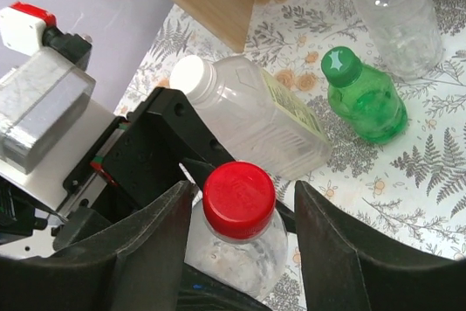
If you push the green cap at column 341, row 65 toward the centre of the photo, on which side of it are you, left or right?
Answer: right
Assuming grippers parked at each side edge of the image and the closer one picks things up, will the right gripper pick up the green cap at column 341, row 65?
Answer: yes
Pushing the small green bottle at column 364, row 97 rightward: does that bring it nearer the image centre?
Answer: no
